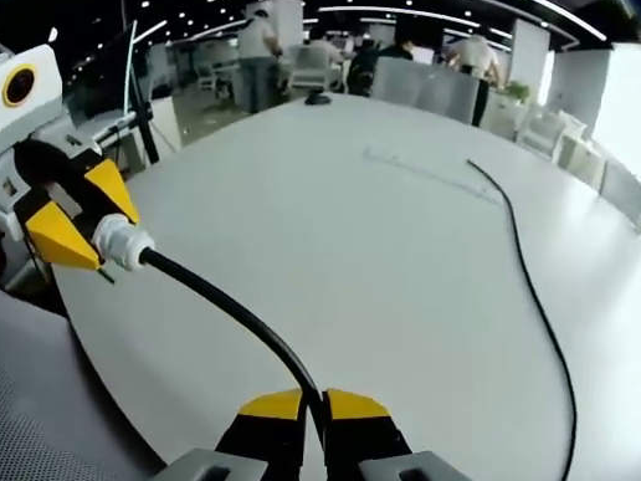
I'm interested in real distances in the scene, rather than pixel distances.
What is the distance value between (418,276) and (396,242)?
58 mm

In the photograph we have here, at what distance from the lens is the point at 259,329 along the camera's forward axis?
103mm

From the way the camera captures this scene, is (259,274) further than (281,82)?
No

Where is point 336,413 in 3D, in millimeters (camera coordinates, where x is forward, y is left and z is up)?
(77, -6, -59)

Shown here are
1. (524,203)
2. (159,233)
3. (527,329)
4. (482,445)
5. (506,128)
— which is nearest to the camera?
(482,445)

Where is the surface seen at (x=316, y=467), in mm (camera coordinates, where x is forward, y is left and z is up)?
(141, 0, -167)

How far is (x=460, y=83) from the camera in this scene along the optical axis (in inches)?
32.40

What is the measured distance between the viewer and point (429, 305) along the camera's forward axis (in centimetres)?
25.4

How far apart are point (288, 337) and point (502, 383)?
0.22m

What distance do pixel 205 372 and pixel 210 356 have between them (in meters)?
0.02

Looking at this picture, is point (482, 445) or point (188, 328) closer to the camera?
point (482, 445)

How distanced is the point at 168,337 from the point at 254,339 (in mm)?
93

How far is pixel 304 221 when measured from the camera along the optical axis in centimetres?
35.4

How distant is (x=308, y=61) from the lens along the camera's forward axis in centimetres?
247.3

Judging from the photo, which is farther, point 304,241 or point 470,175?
point 470,175

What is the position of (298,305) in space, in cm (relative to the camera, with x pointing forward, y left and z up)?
(25.5, 2.1, -6.4)

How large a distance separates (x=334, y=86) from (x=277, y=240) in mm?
2972

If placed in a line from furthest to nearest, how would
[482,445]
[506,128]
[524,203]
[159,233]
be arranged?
[506,128]
[524,203]
[159,233]
[482,445]

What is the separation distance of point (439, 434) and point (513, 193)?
0.51 m

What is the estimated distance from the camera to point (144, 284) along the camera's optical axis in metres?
0.27

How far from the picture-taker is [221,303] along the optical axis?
0.10m

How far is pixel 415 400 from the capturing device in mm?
180

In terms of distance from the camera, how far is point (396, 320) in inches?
9.50
